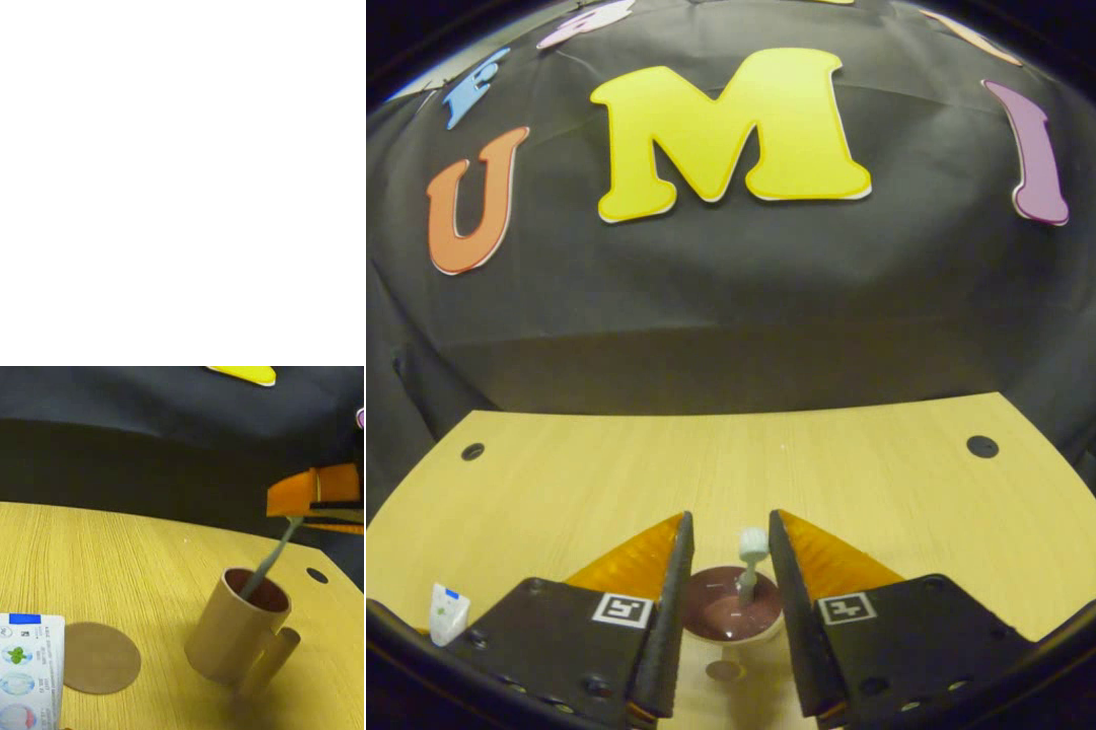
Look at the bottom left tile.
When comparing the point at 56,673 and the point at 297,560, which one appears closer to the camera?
the point at 56,673

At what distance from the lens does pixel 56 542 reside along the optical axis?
43.5 centimetres

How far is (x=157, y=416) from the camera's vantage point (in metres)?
0.532

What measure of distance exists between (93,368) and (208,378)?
0.647 feet

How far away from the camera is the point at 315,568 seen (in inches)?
26.35

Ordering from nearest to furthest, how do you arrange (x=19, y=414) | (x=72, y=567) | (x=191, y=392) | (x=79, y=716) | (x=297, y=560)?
1. (x=79, y=716)
2. (x=72, y=567)
3. (x=19, y=414)
4. (x=191, y=392)
5. (x=297, y=560)

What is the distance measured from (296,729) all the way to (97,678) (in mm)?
213

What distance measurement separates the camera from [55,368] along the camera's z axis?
0.442 m

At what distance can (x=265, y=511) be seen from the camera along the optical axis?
68.2 centimetres

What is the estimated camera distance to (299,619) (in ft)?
1.519

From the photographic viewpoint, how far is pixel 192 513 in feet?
2.100

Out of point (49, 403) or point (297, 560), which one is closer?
point (49, 403)

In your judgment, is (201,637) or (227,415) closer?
(201,637)

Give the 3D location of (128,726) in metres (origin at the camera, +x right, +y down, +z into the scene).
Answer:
(-0.030, 0.155, 0.227)

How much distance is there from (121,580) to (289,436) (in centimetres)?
47.1

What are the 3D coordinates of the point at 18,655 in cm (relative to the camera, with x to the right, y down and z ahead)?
(-6.5, 5.0, 11.8)

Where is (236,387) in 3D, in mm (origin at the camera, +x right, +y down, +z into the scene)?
(134, -325, 553)

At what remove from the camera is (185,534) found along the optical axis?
0.588 meters

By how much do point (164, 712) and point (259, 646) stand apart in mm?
104

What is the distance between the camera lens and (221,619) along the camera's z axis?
0.962ft

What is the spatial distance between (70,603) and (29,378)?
1.311 ft

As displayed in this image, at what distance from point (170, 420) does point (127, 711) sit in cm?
49.4

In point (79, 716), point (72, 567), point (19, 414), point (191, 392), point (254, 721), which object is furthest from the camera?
point (191, 392)
